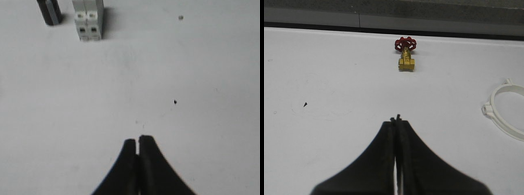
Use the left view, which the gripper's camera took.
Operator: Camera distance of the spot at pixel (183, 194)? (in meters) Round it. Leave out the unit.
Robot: 0.07
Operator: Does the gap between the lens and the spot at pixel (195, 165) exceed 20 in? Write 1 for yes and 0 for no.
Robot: 0
